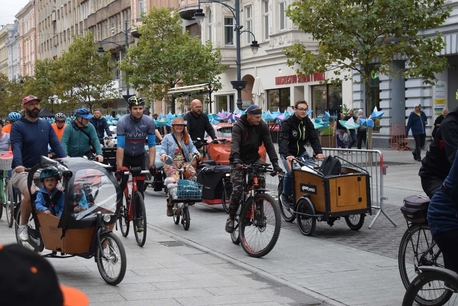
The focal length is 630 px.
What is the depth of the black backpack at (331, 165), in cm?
876.6
